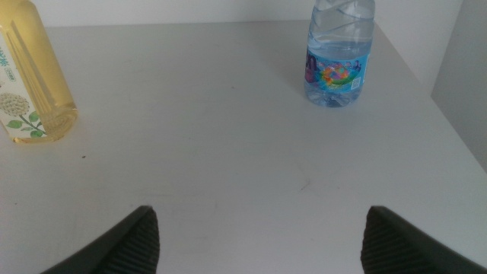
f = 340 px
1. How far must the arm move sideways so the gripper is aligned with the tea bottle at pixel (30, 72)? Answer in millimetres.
203 mm left to line up with the tea bottle at pixel (30, 72).
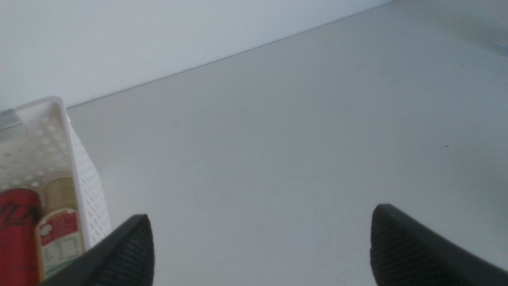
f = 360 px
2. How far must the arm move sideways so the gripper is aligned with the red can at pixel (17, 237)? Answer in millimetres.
269 mm left to line up with the red can at pixel (17, 237).
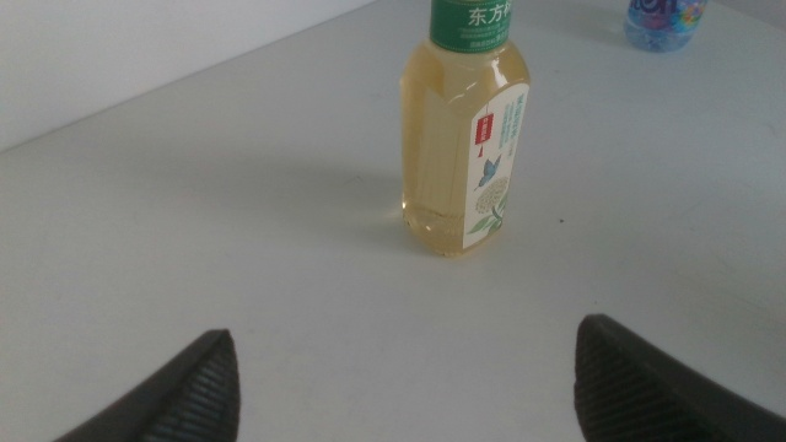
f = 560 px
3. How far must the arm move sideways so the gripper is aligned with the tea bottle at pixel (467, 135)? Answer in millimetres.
36 mm right to line up with the tea bottle at pixel (467, 135).
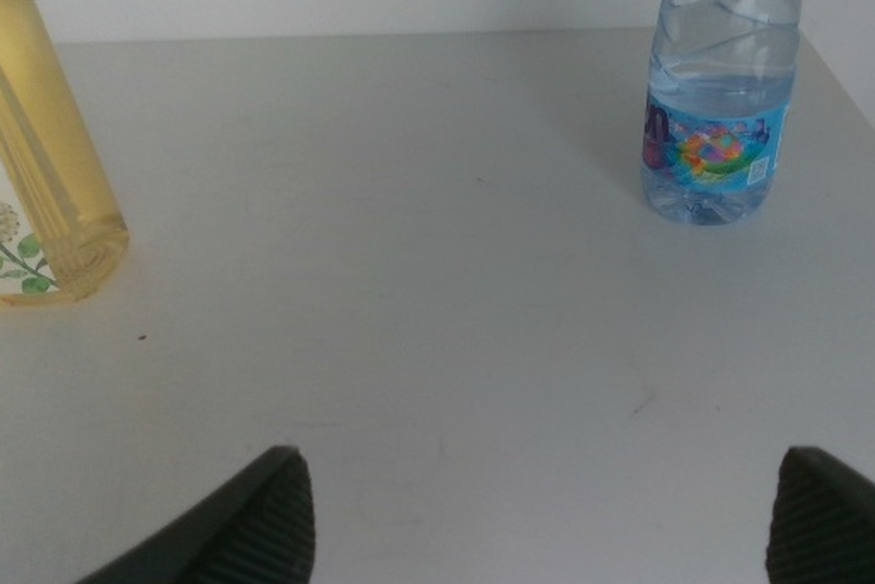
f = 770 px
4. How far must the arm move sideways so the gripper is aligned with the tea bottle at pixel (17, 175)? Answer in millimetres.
205 mm left to line up with the tea bottle at pixel (17, 175).
